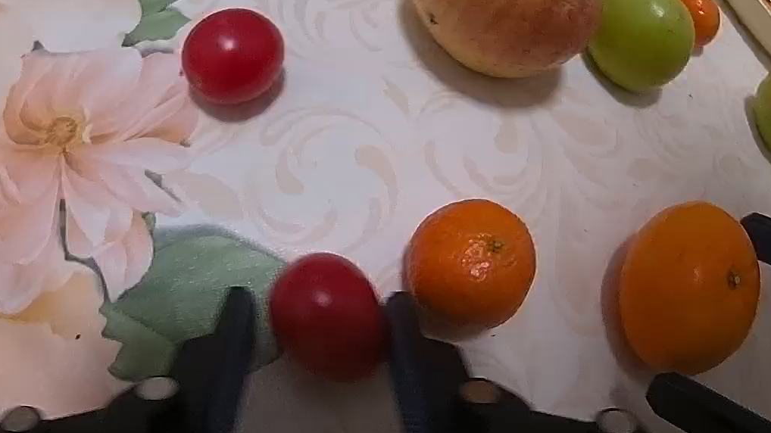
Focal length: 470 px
Would the red tomato make it through a 3.7 cm-wide passage? -> Yes
How far apart, point to point, are the table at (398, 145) and the small mandarin at (470, 263)? -> approx 5.5 cm
which is nearer, the red tomato or the table -> The red tomato, by the look of it.
